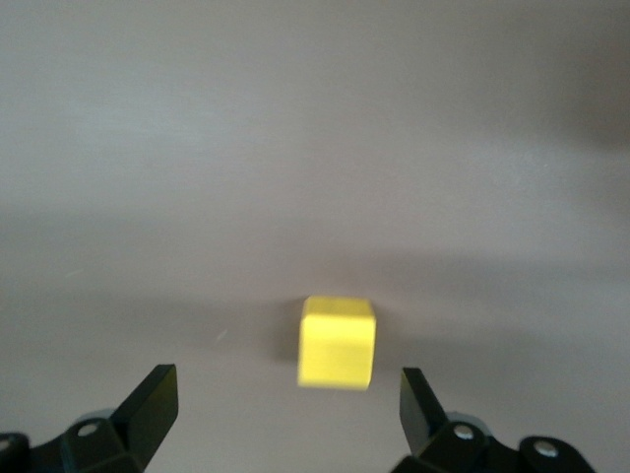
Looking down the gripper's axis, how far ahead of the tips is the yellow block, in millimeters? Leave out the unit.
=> 90
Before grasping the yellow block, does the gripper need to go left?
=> No
